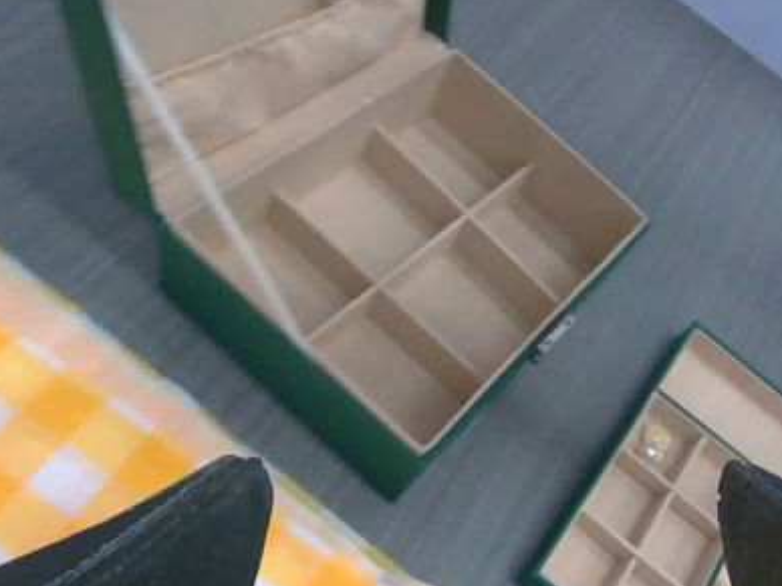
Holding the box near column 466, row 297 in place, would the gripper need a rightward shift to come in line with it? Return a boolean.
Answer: false
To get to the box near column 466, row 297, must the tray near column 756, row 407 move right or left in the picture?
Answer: left
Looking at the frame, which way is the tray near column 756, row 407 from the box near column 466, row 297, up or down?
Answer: down
